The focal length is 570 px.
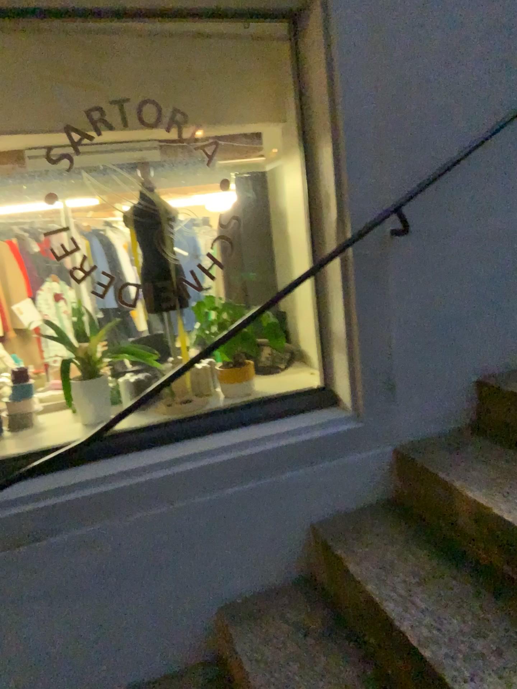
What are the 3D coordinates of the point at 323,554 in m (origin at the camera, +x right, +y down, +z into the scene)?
(0.20, 0.67, 1.77)

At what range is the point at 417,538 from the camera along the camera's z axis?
65.8 inches

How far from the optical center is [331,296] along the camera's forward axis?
212 cm

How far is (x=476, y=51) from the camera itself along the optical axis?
5.77 feet

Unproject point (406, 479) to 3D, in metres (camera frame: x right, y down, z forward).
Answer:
(0.48, 0.46, 1.85)

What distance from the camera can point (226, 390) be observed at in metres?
2.04

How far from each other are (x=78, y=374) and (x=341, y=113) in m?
1.15

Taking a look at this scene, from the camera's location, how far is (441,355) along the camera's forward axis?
1.88m

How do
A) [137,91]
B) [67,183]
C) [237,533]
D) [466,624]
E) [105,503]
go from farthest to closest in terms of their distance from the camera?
[67,183], [137,91], [237,533], [105,503], [466,624]

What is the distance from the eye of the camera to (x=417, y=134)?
68.2 inches

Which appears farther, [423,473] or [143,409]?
[143,409]

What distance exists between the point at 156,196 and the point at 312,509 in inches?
43.4

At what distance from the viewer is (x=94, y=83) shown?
5.88ft

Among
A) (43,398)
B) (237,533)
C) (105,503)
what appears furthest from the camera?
(43,398)

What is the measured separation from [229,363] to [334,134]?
852 mm

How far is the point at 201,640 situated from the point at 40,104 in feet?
5.63

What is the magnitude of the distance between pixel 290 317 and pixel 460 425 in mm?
773

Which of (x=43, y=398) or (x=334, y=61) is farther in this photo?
(x=43, y=398)

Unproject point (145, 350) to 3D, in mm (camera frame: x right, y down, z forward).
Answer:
(-385, 45, 1971)

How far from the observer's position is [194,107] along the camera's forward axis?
6.48 feet

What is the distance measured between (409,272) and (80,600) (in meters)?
1.36

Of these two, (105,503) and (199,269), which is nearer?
(105,503)

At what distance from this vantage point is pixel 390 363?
1.83 metres
